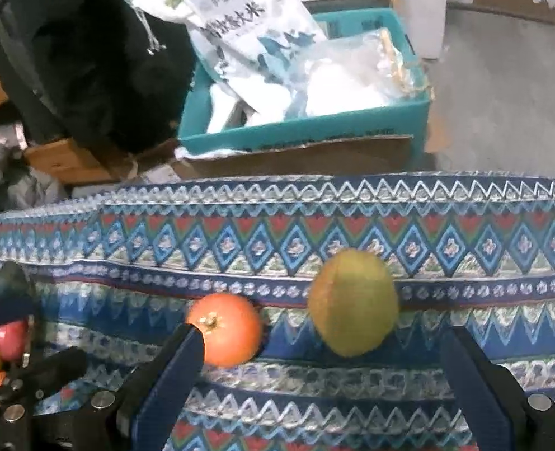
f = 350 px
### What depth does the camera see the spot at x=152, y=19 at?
42.0 cm.

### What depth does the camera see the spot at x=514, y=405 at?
6.0 cm.

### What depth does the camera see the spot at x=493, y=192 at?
28.0 cm.

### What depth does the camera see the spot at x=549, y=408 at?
5.6 cm.

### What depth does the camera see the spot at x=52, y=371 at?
13.6 cm.

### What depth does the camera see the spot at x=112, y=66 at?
55.9 cm.

